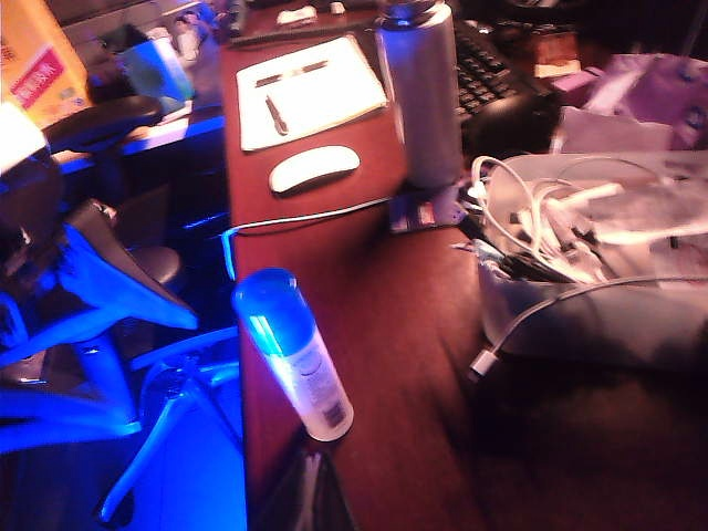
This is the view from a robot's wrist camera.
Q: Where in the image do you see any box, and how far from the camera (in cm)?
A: (585, 276), 35 centimetres
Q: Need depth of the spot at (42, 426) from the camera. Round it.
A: Roughly 24 centimetres.
